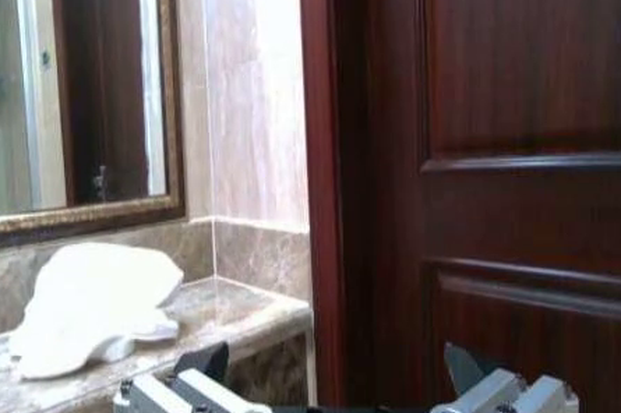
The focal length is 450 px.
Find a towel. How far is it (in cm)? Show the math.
Position in the image: (94, 304)
Edge pixels: (22, 322), (182, 278)
Size in pixels = √((182 − 22)² + (322 − 278)²) = 166 px
True size ≈ 27.6 cm
Distance from the camera = focal length × true size ÷ size in pixels = 450 × 27.6 ÷ 166 = 74.8 cm
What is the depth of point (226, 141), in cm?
114.9
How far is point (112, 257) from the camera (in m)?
0.79
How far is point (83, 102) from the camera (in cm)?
192.2
